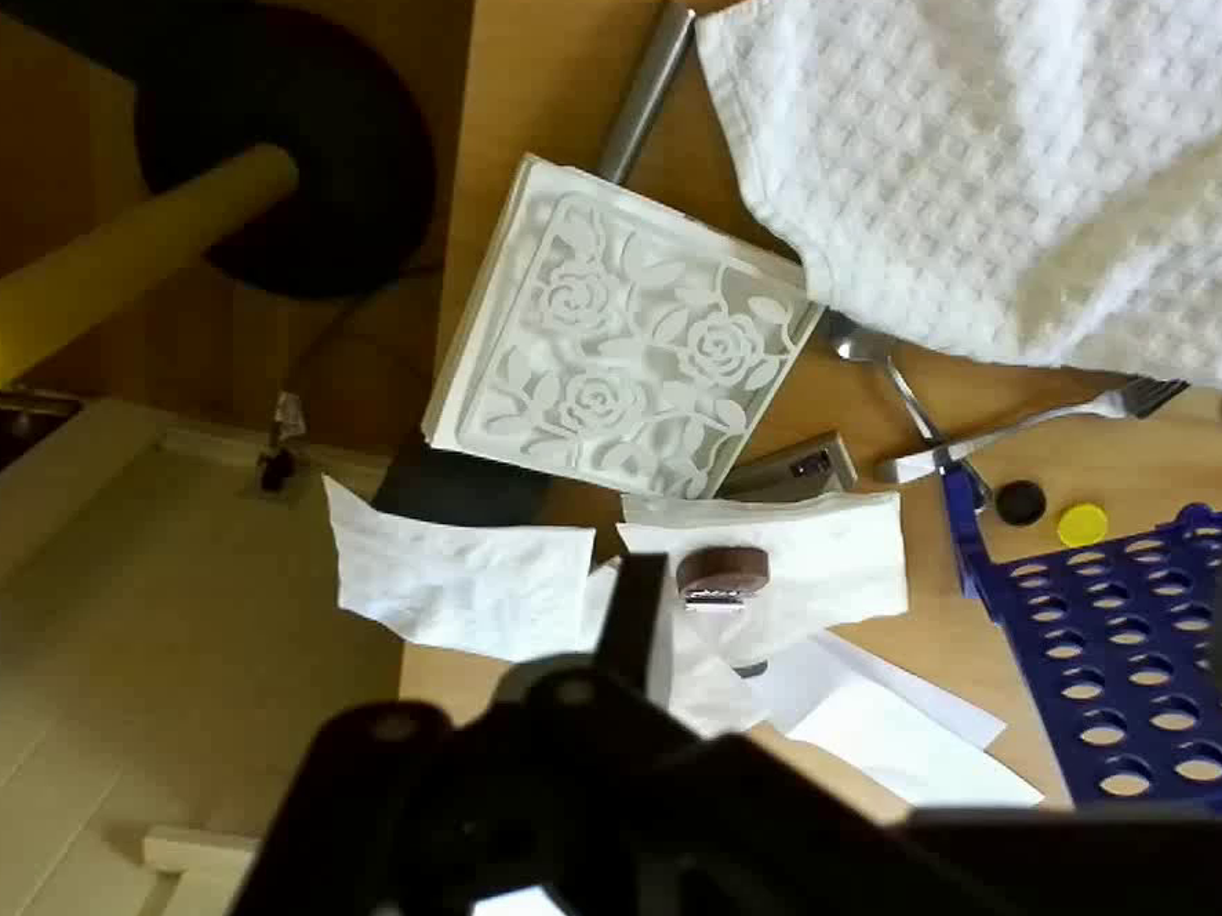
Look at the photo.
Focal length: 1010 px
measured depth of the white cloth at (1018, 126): 53 centimeters
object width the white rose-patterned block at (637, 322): 17 centimeters
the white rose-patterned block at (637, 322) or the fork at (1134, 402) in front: the white rose-patterned block
